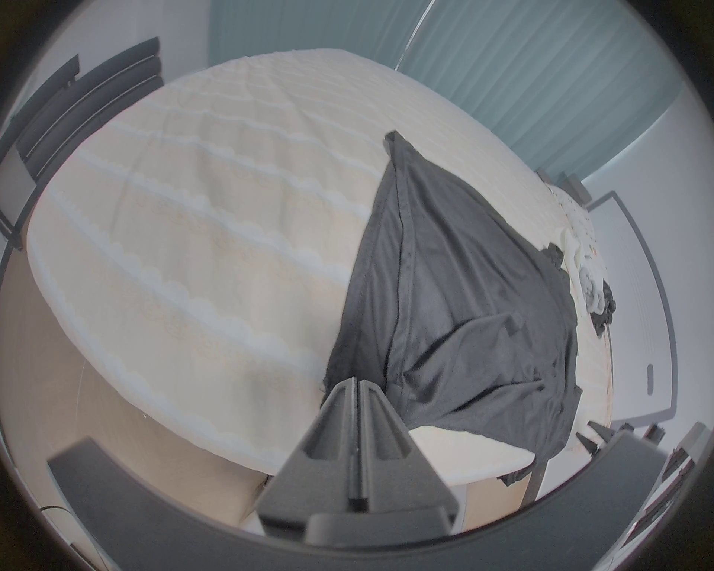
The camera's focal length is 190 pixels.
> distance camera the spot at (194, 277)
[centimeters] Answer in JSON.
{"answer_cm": 12.0}
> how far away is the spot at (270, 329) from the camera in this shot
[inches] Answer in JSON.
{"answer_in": 5.1}
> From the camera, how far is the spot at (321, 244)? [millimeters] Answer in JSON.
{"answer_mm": 166}
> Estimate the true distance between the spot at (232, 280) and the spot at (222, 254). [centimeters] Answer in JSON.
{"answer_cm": 2.5}
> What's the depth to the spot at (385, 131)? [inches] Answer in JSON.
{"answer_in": 11.2}
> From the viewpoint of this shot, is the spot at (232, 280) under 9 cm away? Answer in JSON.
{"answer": false}
